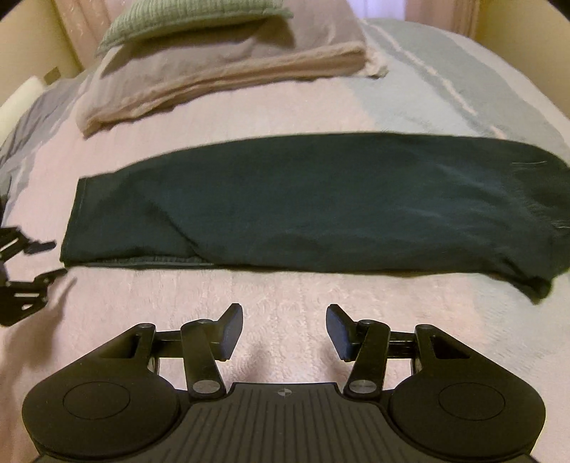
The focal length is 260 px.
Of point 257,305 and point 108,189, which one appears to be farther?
point 108,189

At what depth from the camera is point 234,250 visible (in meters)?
0.277

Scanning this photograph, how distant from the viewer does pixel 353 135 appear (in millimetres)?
326

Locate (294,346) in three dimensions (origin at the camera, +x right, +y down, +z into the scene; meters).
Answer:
(0.014, 0.087, 0.225)

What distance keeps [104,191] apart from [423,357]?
0.435 meters

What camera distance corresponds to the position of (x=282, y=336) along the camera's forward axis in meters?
0.231

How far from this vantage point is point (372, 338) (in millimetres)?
80

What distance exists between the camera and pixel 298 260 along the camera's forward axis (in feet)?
0.860

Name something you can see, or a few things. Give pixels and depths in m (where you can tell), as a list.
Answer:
- folded beige blanket (232, 82): 0.463 m
- leg hems (76, 217)
- green pillow (192, 21)
- pale blue striped cover (463, 82): 0.429 m
- waist (534, 213)
- grey pillow (213, 53): 0.431 m

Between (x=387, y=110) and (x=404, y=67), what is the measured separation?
24.1 centimetres

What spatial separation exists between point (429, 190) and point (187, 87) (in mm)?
484

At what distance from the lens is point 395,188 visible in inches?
11.44

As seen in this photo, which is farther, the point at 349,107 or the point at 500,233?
the point at 349,107

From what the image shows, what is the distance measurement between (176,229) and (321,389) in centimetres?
28.2

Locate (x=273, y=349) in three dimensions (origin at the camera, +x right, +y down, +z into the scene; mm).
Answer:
(-5, 90, 226)

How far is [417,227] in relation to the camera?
0.834 feet

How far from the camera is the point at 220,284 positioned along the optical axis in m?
0.267

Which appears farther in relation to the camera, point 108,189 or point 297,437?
point 108,189
